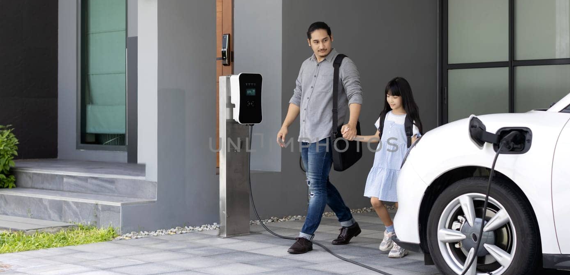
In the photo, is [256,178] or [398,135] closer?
[398,135]

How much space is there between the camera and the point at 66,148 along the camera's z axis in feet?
37.3

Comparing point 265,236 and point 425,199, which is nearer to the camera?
point 425,199

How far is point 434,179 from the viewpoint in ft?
15.0

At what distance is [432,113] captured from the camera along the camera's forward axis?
994 cm

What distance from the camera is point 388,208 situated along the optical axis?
9.31 metres

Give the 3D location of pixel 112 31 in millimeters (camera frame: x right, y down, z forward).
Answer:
(-2527, -1549, 10925)

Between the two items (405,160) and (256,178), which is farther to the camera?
(256,178)

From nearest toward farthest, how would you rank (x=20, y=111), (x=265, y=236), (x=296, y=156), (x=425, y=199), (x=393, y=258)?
(x=425, y=199) < (x=393, y=258) < (x=265, y=236) < (x=296, y=156) < (x=20, y=111)

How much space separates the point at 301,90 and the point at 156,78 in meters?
1.65

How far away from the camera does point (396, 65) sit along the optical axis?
9460 mm

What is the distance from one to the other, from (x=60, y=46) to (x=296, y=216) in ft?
17.2

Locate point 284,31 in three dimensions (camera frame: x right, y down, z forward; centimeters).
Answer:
(-1, -118, 821)

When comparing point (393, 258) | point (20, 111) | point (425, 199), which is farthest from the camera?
point (20, 111)

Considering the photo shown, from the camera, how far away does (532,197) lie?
413 cm

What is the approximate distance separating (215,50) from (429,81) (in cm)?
348

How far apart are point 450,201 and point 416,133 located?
1.34m

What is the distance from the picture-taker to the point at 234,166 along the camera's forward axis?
7.02 meters

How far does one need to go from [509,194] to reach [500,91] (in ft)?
18.2

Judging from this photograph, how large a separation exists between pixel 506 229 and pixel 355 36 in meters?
5.01

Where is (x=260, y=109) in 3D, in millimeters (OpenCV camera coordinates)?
(-223, -263, 6876)

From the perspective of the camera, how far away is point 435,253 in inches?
179

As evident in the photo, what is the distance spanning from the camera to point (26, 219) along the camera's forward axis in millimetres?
7782
